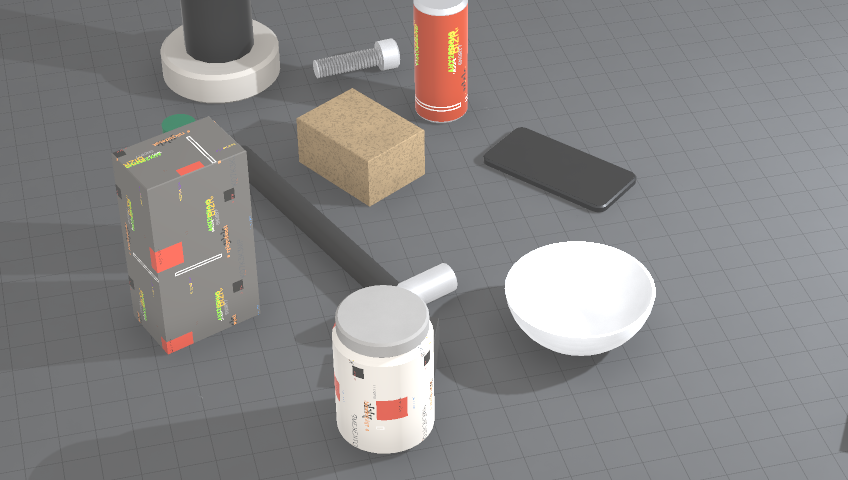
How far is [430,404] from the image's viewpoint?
153.6cm

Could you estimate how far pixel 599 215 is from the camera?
1.79 meters

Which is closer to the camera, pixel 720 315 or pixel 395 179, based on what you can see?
pixel 720 315

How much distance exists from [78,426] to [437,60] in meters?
0.53

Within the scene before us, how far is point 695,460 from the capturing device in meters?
1.53

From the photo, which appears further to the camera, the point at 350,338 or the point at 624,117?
the point at 624,117

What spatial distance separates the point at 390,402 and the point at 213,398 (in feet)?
0.59

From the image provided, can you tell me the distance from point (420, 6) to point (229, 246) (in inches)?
13.98

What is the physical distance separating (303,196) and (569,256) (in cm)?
28.3

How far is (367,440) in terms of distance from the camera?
1.53 metres

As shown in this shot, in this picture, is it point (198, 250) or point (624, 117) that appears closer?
point (198, 250)

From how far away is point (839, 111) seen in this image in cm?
191.5

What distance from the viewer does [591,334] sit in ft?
5.41

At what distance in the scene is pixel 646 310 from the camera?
1.61m

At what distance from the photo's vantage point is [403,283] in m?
1.67

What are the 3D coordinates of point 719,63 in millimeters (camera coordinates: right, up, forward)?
(309, 185, 1986)

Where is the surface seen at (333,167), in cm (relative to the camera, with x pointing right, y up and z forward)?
(-8.7, 6.9, 181.6)

